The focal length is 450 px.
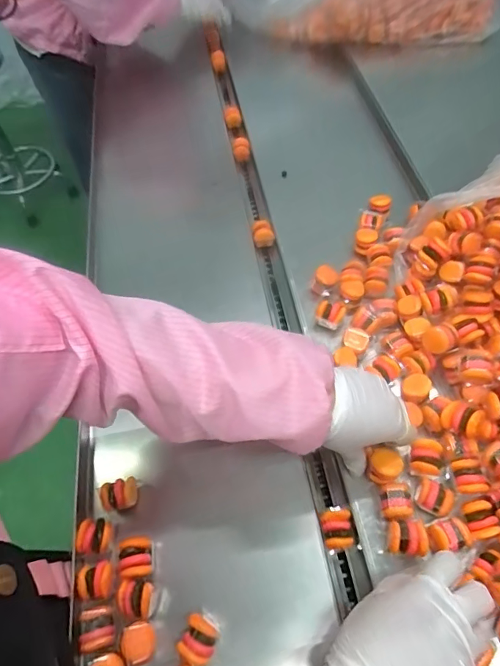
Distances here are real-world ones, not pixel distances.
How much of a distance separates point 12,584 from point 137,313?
0.194 m

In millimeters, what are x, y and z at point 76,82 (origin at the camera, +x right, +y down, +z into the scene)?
(-403, -583, 1037)

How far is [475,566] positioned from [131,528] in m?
0.316

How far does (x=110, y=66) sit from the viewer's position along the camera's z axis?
3.052 ft

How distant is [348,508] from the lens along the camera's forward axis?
431mm

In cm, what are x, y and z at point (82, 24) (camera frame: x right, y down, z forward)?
(-30.3, -55.7, 80.4)

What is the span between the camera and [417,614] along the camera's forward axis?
1.021ft

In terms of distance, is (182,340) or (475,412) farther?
(475,412)

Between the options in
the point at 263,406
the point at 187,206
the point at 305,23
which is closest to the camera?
the point at 263,406

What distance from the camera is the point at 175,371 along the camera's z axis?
0.334m

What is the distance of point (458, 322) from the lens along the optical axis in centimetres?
47.9

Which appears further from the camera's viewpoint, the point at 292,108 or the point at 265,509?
the point at 292,108

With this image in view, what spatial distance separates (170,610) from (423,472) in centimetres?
27.1

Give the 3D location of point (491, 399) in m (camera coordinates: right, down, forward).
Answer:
(0.236, 0.065, 0.435)

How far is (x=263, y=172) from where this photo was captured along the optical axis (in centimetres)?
124.0

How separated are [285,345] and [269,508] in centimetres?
18.1

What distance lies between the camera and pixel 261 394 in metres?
0.341

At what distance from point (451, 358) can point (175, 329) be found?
0.302 meters

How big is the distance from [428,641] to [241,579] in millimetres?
177

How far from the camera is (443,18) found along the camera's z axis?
2.575 feet

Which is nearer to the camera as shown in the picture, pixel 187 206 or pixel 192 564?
pixel 192 564

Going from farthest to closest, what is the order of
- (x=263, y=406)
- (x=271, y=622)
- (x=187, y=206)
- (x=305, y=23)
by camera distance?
1. (x=187, y=206)
2. (x=305, y=23)
3. (x=271, y=622)
4. (x=263, y=406)

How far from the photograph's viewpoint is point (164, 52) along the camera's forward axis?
0.941 m
